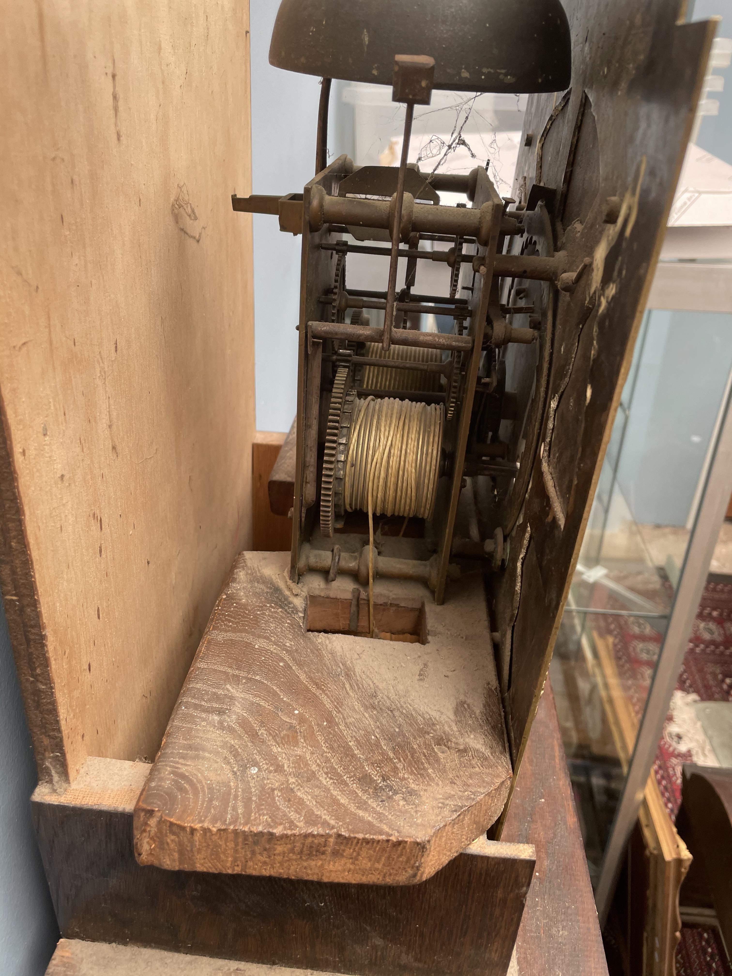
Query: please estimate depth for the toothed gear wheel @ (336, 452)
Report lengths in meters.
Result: Close to 0.477 m.
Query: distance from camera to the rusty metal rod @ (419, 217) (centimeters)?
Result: 41.4 cm or so.
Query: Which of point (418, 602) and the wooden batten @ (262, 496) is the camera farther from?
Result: I think the wooden batten @ (262, 496).
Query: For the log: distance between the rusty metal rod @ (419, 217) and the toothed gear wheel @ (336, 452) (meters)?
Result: Straight line: 0.119 m.
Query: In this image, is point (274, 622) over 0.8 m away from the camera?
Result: No
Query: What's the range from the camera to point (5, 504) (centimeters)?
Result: Maybe 33.0 cm.
